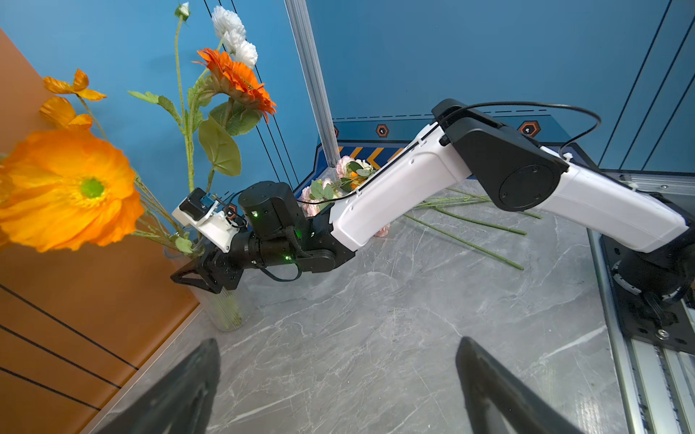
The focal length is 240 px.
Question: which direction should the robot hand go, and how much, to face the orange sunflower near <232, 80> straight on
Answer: left: 13.0 centimetres, then up: 8.9 centimetres

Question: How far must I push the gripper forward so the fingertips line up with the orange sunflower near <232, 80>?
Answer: roughly 28.6 centimetres

